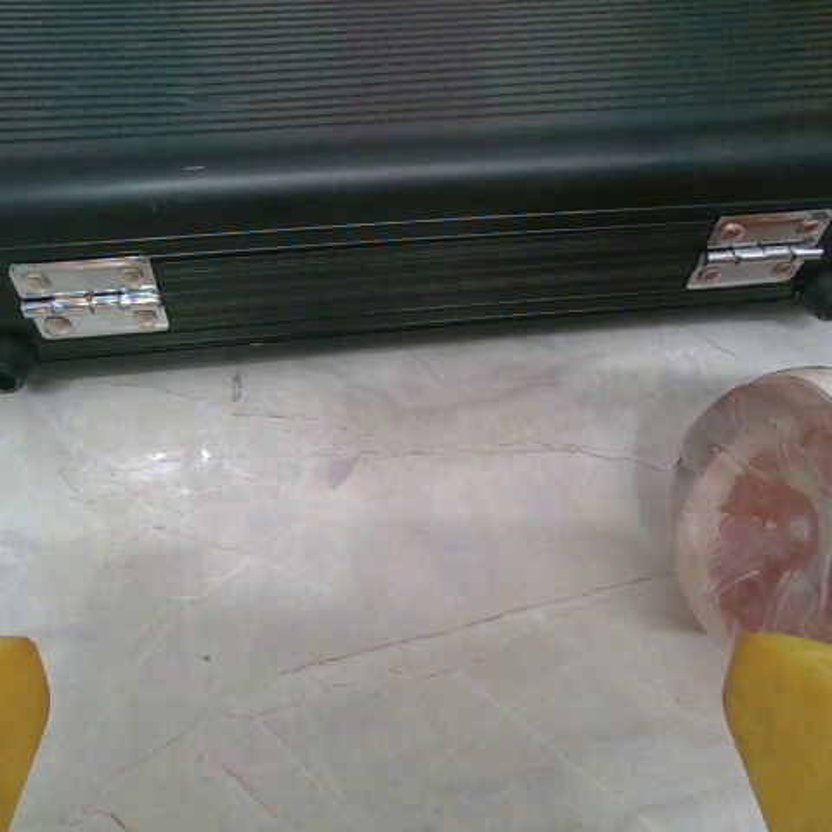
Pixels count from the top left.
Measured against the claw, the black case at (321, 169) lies left.
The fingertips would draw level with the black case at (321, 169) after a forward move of 0.09 metres.
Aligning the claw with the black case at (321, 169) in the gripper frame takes 0.01 metres left and 0.06 metres up.
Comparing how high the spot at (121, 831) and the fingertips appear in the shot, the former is lower.
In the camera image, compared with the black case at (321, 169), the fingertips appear lower.
